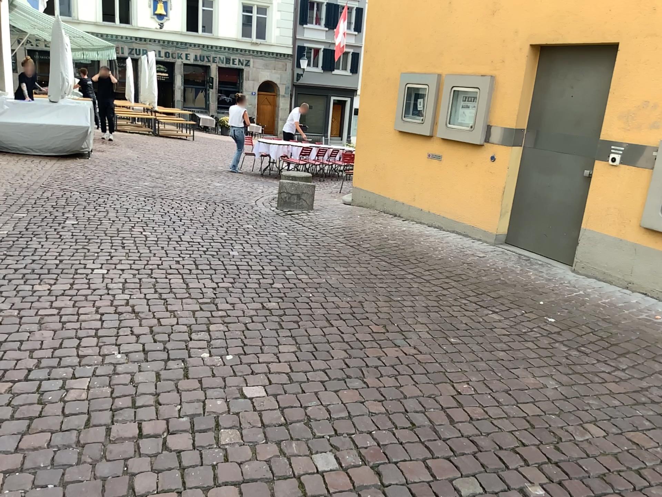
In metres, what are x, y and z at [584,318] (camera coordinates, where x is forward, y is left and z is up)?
(4.05, -1.90, -0.51)

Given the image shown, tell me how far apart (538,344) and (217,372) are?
2034 millimetres

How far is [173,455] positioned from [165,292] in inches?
71.9

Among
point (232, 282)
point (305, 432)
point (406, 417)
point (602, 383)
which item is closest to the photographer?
point (305, 432)

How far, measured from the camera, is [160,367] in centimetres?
270

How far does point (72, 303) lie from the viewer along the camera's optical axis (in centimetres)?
344

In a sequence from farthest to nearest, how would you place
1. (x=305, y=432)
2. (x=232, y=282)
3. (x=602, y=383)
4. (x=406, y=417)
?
1. (x=232, y=282)
2. (x=602, y=383)
3. (x=406, y=417)
4. (x=305, y=432)

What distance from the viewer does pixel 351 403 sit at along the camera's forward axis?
8.38 feet

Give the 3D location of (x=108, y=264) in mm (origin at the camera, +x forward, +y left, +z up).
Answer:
(4238, 1669, -117)

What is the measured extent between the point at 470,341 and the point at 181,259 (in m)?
2.42

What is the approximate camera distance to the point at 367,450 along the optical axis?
7.27 ft

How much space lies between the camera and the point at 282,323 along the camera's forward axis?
3.43m

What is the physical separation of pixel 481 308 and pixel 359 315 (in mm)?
997

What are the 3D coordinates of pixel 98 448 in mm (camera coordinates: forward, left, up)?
(2064, 851, -745)

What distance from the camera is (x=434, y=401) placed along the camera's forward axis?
266cm

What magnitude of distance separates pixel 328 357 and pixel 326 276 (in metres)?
1.54

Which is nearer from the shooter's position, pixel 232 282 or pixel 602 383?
pixel 602 383

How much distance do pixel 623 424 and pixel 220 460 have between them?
190cm

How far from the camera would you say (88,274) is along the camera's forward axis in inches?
156

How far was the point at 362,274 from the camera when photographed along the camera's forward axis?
470 centimetres

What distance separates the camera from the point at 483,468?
2176 millimetres
